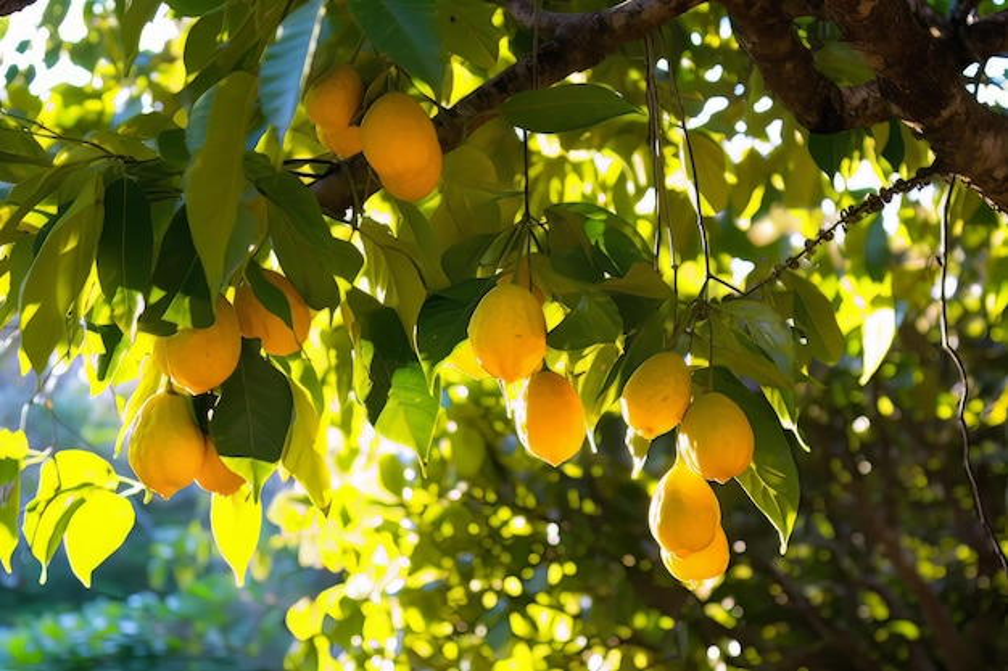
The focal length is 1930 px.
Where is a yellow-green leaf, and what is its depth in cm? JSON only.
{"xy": [219, 174], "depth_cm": 127.7}
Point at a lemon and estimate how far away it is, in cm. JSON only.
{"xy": [166, 444], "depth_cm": 157.1}
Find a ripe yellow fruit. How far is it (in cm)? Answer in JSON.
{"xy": [401, 145], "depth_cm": 151.3}
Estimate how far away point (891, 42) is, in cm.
165.9
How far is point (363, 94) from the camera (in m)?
1.616
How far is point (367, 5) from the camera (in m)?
1.306
